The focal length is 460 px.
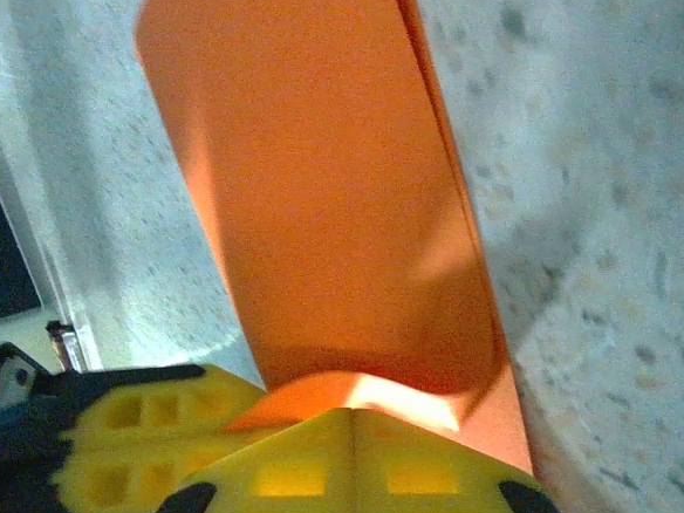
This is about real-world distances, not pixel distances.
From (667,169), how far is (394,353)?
0.062 metres

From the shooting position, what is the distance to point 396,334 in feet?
0.316

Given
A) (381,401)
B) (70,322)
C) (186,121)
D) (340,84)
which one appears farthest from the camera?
(70,322)

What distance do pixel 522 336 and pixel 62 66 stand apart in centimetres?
23.3

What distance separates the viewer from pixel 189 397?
13.3 cm

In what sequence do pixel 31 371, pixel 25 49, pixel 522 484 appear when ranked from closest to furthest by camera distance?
1. pixel 522 484
2. pixel 31 371
3. pixel 25 49

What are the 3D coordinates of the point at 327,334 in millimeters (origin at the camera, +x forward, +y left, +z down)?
(116, 4, 20)

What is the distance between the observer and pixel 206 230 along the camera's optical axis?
146mm

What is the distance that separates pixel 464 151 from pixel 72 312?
46.8 centimetres

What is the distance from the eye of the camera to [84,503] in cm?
10.7

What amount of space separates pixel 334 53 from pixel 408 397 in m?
0.071

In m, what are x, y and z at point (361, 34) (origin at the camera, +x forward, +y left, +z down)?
(0.077, -0.003, -0.037)

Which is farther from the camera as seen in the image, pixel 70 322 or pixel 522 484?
pixel 70 322

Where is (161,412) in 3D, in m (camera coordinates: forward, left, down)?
(0.129, 0.051, 0.044)

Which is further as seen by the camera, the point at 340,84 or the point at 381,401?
the point at 381,401

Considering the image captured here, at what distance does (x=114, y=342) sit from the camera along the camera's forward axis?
33.1 centimetres

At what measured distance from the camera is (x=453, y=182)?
0.244 ft

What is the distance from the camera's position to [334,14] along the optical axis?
0.080 m

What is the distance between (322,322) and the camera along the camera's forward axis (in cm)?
11.6

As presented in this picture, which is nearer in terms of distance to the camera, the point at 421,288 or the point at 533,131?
the point at 533,131

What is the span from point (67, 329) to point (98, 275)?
0.701 feet

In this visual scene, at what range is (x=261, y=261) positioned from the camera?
128mm

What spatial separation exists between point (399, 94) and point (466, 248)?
0.092 ft
